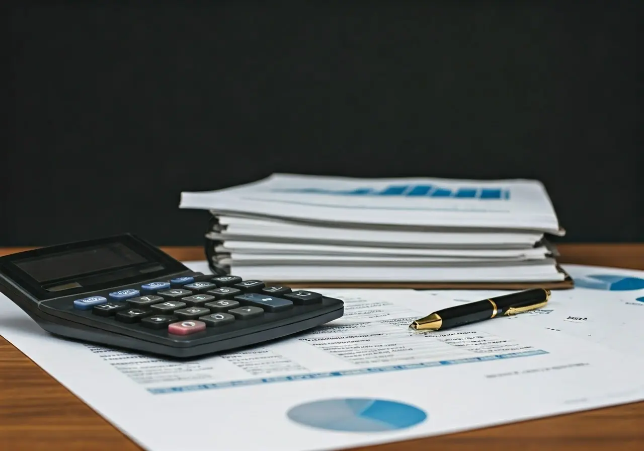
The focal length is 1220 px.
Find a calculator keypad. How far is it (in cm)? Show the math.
Pixel: (196, 303)
Edges: (75, 307), (320, 298)
Size in pixels = sqrt((320 - 75)**2 + (307 - 298)**2) = 245 px
True size ~ 14.4 cm
Depth = focal length * true size / size in pixels = 1220 * 14.4 / 245 = 71.7 cm
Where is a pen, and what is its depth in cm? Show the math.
Pixel: (483, 310)
Edges: (410, 326), (549, 294)
Size in pixels = sqrt((549 - 410)**2 + (326 - 294)**2) = 143 px
True size ~ 8.9 cm
Depth = focal length * true size / size in pixels = 1220 * 8.9 / 143 = 75.9 cm
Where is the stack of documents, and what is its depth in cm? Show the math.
Pixel: (386, 232)
Edges: (183, 206), (563, 232)
Size in pixels = sqrt((563 - 183)**2 + (232 - 206)**2) = 381 px
True size ~ 28.2 cm
Depth = focal length * true size / size in pixels = 1220 * 28.2 / 381 = 90.3 cm
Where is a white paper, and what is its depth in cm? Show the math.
Pixel: (386, 207)
Edges: (182, 197), (553, 210)
Size in pixels = sqrt((553 - 182)**2 + (210 - 197)**2) = 371 px
True size ~ 28.1 cm
Depth = focal length * true size / size in pixels = 1220 * 28.1 / 371 = 92.4 cm
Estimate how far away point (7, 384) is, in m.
0.65
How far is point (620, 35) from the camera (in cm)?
137.0
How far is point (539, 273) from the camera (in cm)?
89.0
